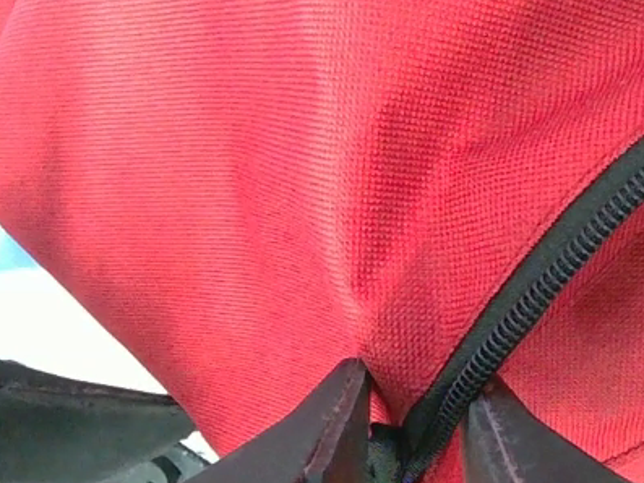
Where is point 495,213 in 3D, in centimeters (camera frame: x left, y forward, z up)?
(-3.2, 12.8, 0.5)

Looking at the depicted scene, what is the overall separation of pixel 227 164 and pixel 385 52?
5.6 cm

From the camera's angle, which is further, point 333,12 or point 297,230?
point 297,230

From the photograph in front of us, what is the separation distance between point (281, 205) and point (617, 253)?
2.87 inches

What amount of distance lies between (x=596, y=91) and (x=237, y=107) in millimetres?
77

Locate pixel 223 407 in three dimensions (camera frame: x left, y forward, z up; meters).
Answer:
(0.025, 0.188, -0.044)

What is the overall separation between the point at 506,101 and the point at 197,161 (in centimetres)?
7.9

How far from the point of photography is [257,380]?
0.177 m

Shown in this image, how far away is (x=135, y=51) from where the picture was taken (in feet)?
0.572

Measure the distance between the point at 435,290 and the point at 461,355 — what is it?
1.3 centimetres

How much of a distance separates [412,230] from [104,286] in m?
0.104

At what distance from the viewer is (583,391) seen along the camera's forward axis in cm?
15.3

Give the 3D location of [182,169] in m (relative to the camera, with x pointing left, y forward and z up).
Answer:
(0.032, 0.176, 0.017)

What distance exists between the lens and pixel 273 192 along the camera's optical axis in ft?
0.524

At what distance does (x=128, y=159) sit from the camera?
0.185m

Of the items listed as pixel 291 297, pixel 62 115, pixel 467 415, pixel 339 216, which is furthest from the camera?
pixel 62 115

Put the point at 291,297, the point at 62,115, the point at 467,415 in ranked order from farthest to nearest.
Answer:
the point at 62,115
the point at 291,297
the point at 467,415

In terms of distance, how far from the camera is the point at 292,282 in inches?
6.36

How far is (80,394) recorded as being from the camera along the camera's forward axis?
0.692ft

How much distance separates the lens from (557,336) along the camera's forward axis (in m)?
0.150

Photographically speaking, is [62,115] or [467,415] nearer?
[467,415]

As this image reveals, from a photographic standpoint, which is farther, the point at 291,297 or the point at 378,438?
the point at 291,297

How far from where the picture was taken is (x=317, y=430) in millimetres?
100
